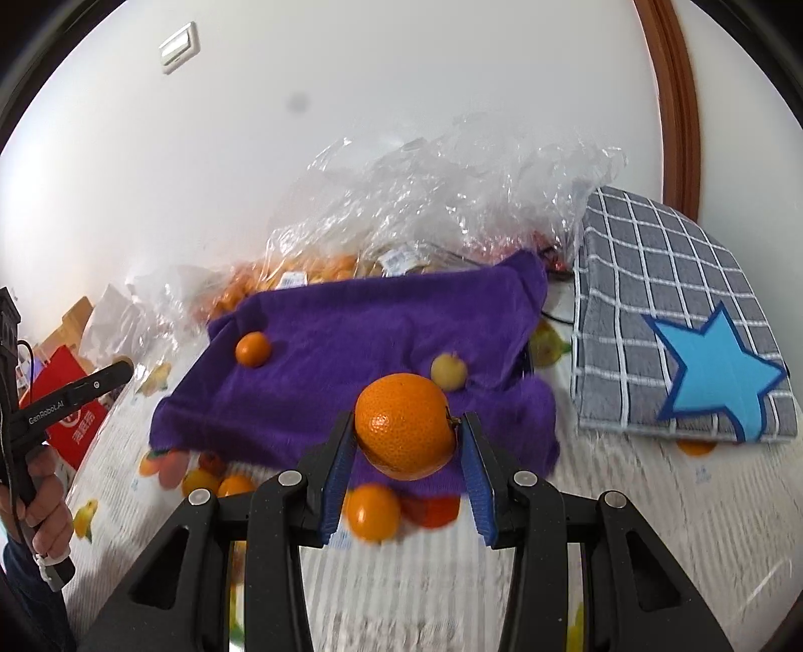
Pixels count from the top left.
[request] In the real world, how wide is the large orange at (x=405, y=435)?
[reply] 3.4 cm
[request] Which is further off, the large orange at (x=405, y=435) or the bright orange at (x=375, y=508)?
[reply] the bright orange
[request] How far away from the viewer does the deep purple towel at (x=341, y=336) sit?
[reply] 32.1 cm
